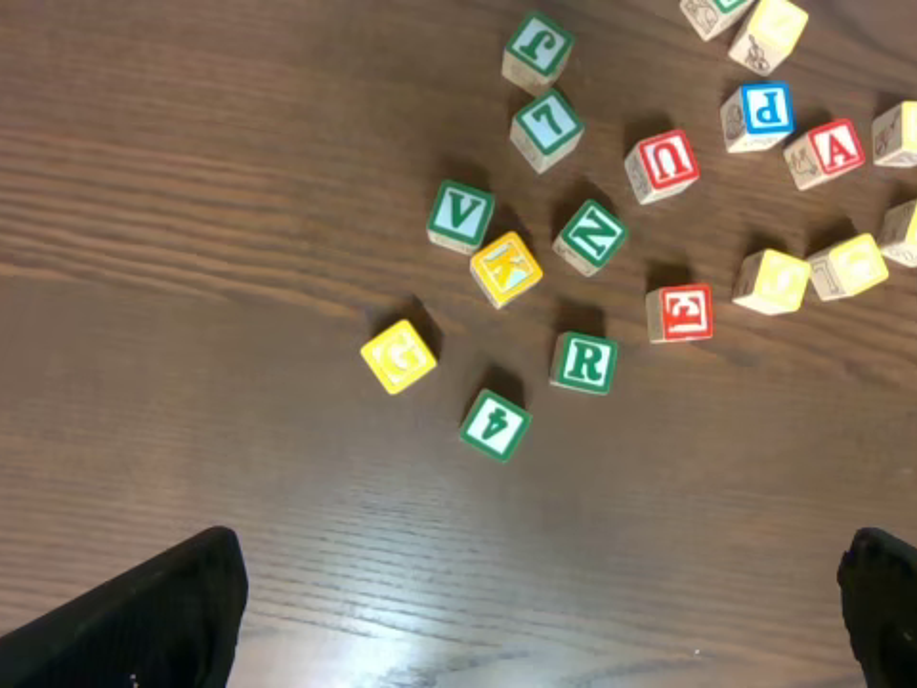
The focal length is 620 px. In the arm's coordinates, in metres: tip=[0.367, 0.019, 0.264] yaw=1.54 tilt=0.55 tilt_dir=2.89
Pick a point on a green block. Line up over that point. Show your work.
Green block: pixel (497, 423)
Spot straight below the gripper: (473, 441)
Offset right in the image ≈ 0.012 m
Offset up in the image ≈ 0.010 m
Image right, in the arm's axes = (cos(yaw), sin(yaw)) = (cos(1.54), sin(1.54)) = (0.031, 1.000)
Image up, in the arm's axes = (-sin(yaw), cos(yaw)) = (-1.000, 0.031)
Move = offset right × image right + offset up × image up = 0.012 × (0.031, 1.000) + 0.010 × (-1.000, 0.031) = (-0.010, 0.012) m
New position = tip + move = (0.367, 0.019) + (-0.010, 0.012) = (0.357, 0.031) m
Distance to move = √((-0.010)² + 0.012²) = 0.016 m
Lined up already (within 0.02 m)? 0.016 < 0.02, so yes
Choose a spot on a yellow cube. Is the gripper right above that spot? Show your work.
Yellow cube: pixel (400, 356)
Spot straight below the gripper: (473, 441)
Offset right in the image ≈ -0.040 m
Offset up in the image ≈ 0.046 m
Image right, in the arm's axes = (cos(yaw), sin(yaw)) = (cos(1.54), sin(1.54)) = (0.031, 1.000)
Image up, in the arm's axes = (-sin(yaw), cos(yaw)) = (-1.000, 0.031)
Move = offset right × image right + offset up × image up = -0.040 × (0.031, 1.000) + 0.046 × (-1.000, 0.031) = (-0.047, -0.039) m
New position = tip + move = (0.367, 0.019) + (-0.047, -0.039) = (0.320, -0.020) m
Distance to move = √((-0.047)² + (-0.039)²) = 0.061 m
Lined up (within 0.02 m)? 0.061 ≥ 0.02, so no
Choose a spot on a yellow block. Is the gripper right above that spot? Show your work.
Yellow block: pixel (858, 260)
Spot straight below the gripper: (473, 441)
Offset right in the image ≈ 0.224 m
Offset up in the image ≈ 0.107 m
Image right, in the arm's axes = (cos(yaw), sin(yaw)) = (cos(1.54), sin(1.54)) = (0.031, 1.000)
Image up, in the arm's axes = (-sin(yaw), cos(yaw)) = (-1.000, 0.031)
Move = offset right × image right + offset up × image up = 0.224 × (0.031, 1.000) + 0.107 × (-1.000, 0.031) = (-0.100, 0.227) m
New position = tip + move = (0.367, 0.019) + (-0.100, 0.227) = (0.267, 0.246) m
Distance to move = √((-0.100)² + 0.227²) = 0.248 m
Lined up (within 0.02 m)? 0.248 ≥ 0.02, so no
